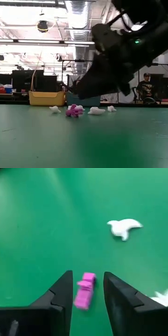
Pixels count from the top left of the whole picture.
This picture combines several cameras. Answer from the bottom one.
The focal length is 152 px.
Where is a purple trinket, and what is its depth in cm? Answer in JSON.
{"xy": [85, 290], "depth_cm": 13.8}
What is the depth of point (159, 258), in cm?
14.3
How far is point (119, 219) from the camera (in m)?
0.184
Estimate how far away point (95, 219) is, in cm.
19.6
